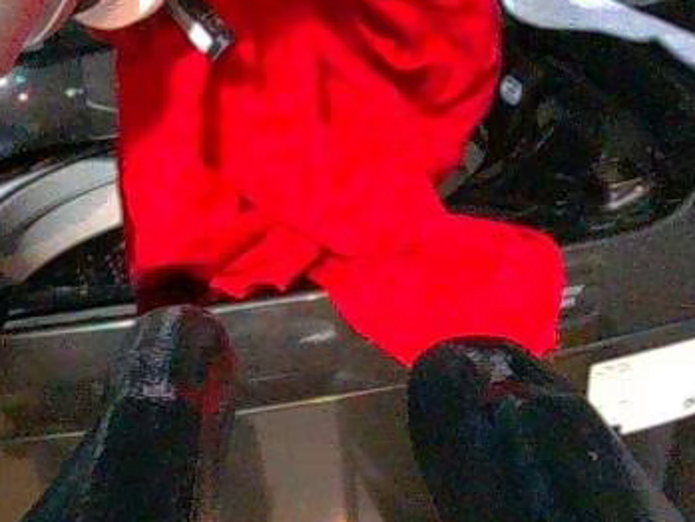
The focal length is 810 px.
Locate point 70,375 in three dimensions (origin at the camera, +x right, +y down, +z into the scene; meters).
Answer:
(-0.122, 0.050, 0.338)

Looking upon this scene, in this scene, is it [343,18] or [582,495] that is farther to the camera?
[343,18]

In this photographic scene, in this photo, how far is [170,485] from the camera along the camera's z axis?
0.06 meters

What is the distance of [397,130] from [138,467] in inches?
12.79

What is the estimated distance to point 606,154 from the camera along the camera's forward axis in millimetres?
418

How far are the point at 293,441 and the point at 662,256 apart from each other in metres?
0.18

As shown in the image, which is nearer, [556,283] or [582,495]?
[582,495]

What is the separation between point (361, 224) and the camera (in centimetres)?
33.7

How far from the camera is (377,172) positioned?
34.7cm

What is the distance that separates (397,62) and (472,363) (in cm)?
30.2

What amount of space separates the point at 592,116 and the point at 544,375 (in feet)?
1.26

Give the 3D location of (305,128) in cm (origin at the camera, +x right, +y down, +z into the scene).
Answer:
(-1.9, -5.7, 34.9)

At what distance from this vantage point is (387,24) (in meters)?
0.37

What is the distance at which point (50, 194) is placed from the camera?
2.095 ft

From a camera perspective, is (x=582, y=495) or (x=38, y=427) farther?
(x=38, y=427)

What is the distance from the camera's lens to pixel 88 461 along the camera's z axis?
0.219 ft

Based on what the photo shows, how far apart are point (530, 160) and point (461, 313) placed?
164 mm

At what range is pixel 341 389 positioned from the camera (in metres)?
0.36

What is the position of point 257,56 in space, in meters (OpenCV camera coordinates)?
(-0.040, -0.088, 0.351)

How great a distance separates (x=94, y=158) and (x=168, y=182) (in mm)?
363

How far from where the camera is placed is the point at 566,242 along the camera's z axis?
357 millimetres
